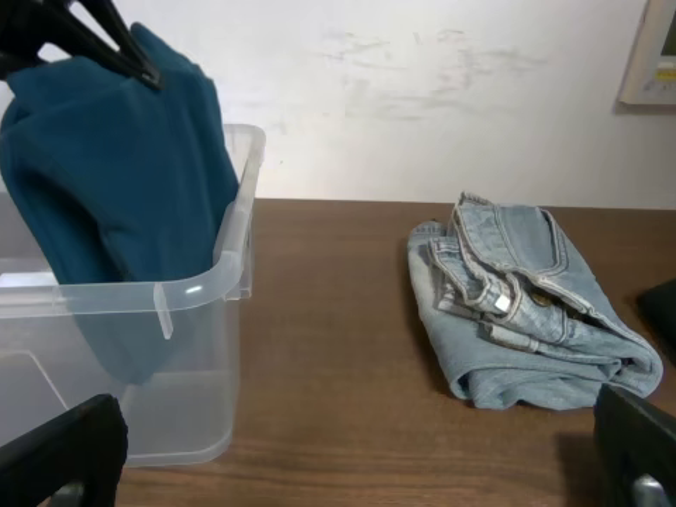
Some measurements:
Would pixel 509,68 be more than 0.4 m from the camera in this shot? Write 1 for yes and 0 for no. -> 1
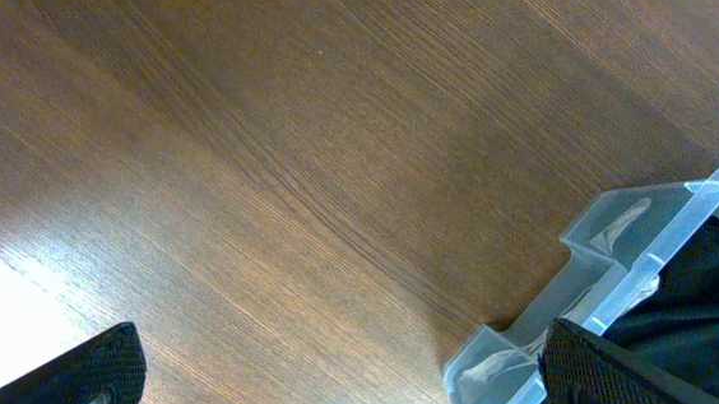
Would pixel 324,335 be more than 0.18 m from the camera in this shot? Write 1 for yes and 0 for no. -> 1
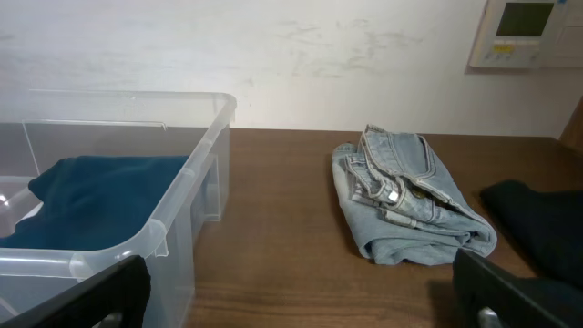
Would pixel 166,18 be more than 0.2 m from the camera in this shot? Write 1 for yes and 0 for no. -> 1
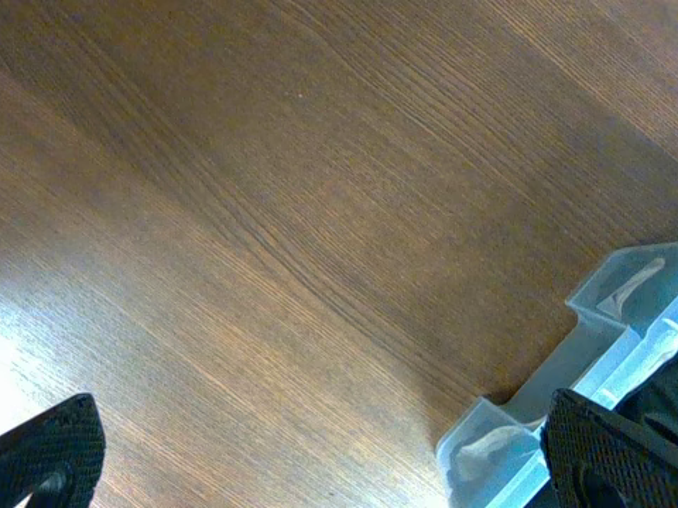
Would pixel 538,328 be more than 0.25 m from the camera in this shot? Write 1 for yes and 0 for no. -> 1
